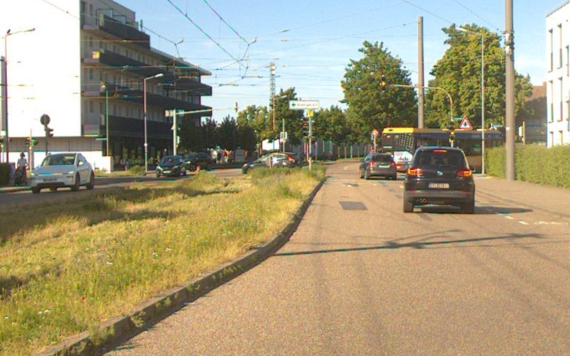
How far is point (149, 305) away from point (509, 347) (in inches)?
132

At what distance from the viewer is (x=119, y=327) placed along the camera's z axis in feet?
29.5

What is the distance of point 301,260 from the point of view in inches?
588

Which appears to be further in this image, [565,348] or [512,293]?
[512,293]

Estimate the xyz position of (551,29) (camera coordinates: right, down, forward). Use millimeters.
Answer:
(15475, -8272, 61170)

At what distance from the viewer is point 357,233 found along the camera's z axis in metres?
19.9

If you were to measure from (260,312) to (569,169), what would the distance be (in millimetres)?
31960

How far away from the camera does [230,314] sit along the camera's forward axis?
1008cm

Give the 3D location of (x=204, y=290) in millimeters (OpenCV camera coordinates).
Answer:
(-854, 1155, 11831)

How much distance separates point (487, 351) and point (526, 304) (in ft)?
9.00

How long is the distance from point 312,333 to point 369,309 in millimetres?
1385

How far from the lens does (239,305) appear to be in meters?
10.7

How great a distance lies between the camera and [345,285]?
1223 cm

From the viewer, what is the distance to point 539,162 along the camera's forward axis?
1838 inches

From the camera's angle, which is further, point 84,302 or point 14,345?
point 84,302

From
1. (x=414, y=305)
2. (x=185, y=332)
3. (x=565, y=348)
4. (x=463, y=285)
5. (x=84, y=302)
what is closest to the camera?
(x=565, y=348)

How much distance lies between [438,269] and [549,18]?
5060cm

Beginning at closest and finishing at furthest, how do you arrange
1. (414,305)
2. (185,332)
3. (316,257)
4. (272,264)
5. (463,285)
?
(185,332) → (414,305) → (463,285) → (272,264) → (316,257)

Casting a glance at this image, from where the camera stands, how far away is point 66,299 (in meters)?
10.3

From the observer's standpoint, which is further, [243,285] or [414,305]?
[243,285]

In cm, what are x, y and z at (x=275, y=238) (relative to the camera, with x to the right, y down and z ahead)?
(-14, 93, 1731)

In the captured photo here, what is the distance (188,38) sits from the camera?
5388 centimetres

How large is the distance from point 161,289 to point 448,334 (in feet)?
10.4
